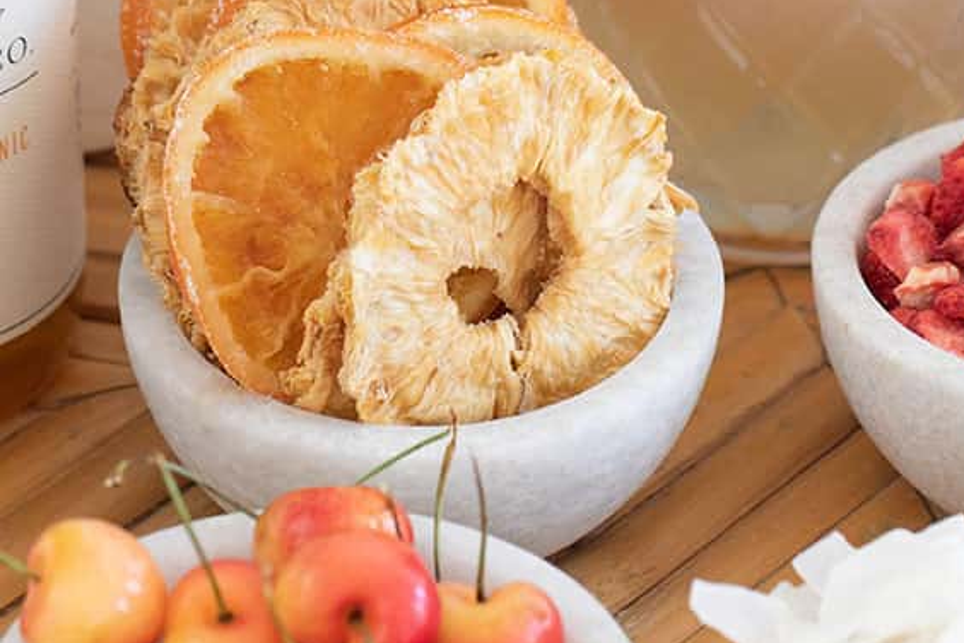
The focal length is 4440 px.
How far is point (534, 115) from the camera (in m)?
0.74
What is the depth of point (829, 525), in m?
0.79
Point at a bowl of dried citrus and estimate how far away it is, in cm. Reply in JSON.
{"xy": [400, 209], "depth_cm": 72.7}
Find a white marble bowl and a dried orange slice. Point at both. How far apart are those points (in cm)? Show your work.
White marble bowl: pixel (510, 454), depth ≈ 73.1 cm
Dried orange slice: pixel (281, 178), depth ≈ 75.1 cm
Difference across the image ≈ 5.9 cm
Depth difference = 75.1 - 73.1 = 2.0 cm
Distance = √(difference across the image² + depth difference²) = √(5.9² + 2.0²) = 6.2 cm
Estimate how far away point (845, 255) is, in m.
0.77
